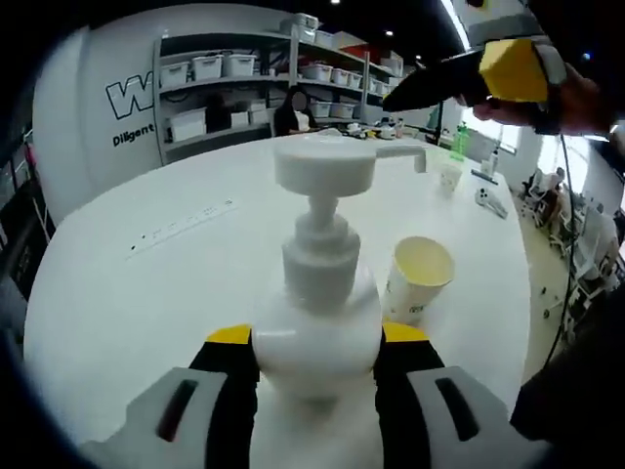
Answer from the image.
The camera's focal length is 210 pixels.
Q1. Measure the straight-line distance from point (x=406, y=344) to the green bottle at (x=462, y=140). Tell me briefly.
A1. approx 1413 millimeters

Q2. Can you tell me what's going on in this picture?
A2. A gripper with yellow-tipped jaws is holding an object over a white table in a bright room with shelves of storage bins and people in the background.

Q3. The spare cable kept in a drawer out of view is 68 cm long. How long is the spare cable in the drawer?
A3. The spare cable is 68 cm long.

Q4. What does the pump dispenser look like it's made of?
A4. It looks like it's made of white plastic.

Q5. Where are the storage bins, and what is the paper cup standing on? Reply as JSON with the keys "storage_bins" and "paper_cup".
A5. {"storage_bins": "on the grey shelves", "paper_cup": "on the white table"}

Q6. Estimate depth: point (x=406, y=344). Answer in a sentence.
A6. That's 81 millimeters.

